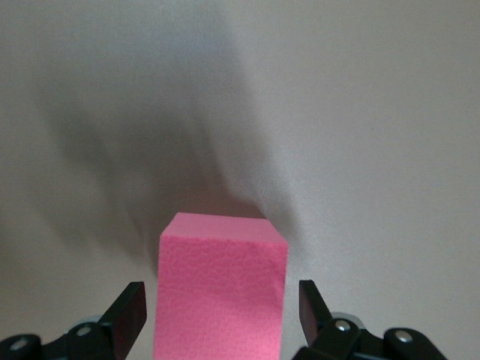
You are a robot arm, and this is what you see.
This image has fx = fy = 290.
The pink block relative to the end effector axis, up/down, as seen from the wrist camera?
(A) up: 27 millimeters (B) down: 27 millimeters
(A) up: 27 millimeters
